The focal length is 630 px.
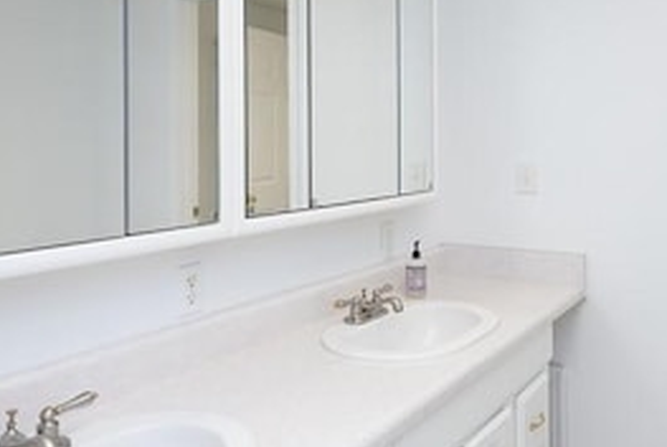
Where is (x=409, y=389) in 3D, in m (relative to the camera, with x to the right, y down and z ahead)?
(0.17, 0.33, 1.34)

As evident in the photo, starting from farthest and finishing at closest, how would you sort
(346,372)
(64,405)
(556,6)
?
1. (556,6)
2. (346,372)
3. (64,405)

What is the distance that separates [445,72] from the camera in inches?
93.7

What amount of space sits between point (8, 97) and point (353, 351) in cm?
90

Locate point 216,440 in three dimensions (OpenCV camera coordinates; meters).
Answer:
(-0.18, 0.36, 1.20)

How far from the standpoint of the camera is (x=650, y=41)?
6.17 ft

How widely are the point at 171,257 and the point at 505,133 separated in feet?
4.26

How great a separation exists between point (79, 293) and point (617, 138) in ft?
5.37

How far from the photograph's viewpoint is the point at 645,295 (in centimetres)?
202

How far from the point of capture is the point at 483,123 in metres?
2.31

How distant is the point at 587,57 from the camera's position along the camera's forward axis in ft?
6.63

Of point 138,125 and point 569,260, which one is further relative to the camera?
point 569,260

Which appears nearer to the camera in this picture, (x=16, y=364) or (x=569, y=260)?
(x=16, y=364)

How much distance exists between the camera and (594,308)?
84.2 inches

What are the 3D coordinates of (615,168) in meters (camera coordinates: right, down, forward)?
(0.98, -0.19, 2.02)

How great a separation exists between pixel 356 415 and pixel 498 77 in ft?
4.78

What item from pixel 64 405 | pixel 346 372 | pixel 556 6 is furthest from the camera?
pixel 556 6

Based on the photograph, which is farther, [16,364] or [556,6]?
[556,6]

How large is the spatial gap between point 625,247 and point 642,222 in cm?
11

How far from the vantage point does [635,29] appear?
6.26ft

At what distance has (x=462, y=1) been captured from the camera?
7.52 feet

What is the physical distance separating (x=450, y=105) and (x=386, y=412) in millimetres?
1443

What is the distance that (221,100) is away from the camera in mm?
1476
